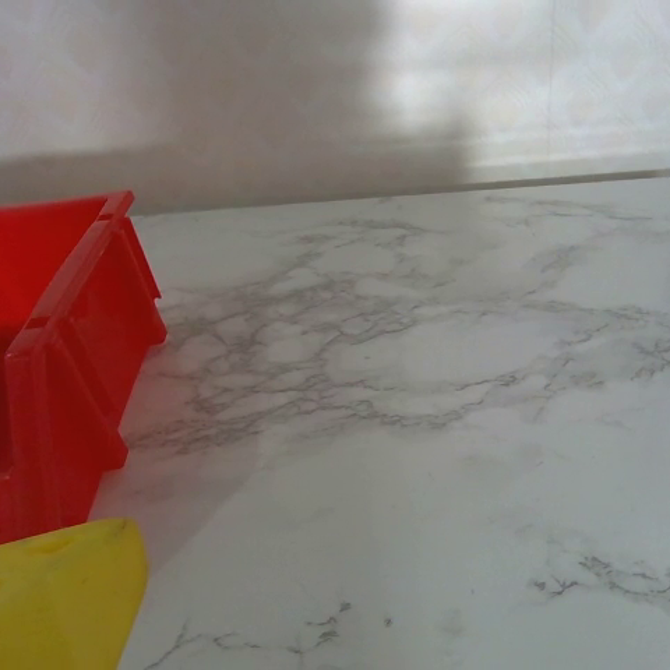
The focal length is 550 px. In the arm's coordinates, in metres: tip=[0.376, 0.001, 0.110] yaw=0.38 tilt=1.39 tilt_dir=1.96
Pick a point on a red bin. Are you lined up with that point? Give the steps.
Red bin: pixel (63, 320)
Going straight down, the gripper lands: below the picture
Offset right in the picture ≈ -0.132 m
Offset up in the picture ≈ 0.112 m
Picture right, in the arm's axes = (cos(yaw), sin(yaw)) = (cos(0.38), sin(0.38)) = (0.929, 0.371)
Picture up, in the arm's axes = (-sin(yaw), cos(yaw)) = (-0.371, 0.929)
Move = offset right · picture right + offset up · picture up = -0.132 · (0.929, 0.371) + 0.112 · (-0.371, 0.929) = (-0.164, 0.055) m
Goal = tip + move = (0.376, 0.001) + (-0.164, 0.055) = (0.212, 0.056) m
Length of the move = √((-0.164)² + 0.055²) = 0.173 m
Lined up (within 0.02 m)? 0.173 ≥ 0.02, so no
